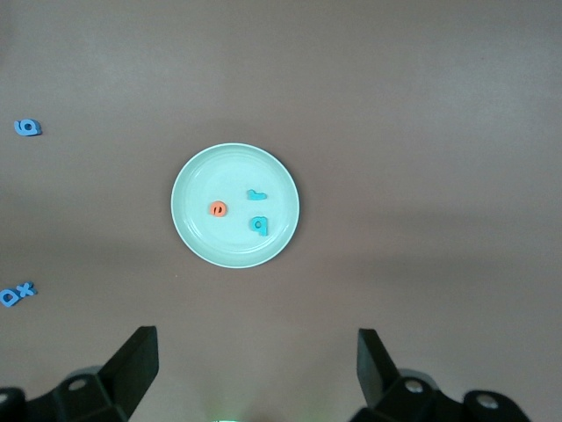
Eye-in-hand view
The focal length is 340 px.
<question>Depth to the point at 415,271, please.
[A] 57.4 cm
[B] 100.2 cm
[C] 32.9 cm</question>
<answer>[A]</answer>
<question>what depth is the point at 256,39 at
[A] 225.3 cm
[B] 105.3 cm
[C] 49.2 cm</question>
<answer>[C]</answer>
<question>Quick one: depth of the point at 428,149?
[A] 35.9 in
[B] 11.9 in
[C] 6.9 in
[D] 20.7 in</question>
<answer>[D]</answer>
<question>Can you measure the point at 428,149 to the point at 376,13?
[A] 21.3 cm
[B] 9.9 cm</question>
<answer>[A]</answer>
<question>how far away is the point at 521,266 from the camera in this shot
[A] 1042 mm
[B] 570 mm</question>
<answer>[B]</answer>
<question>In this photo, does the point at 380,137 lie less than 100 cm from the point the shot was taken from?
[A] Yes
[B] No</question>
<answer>[A]</answer>
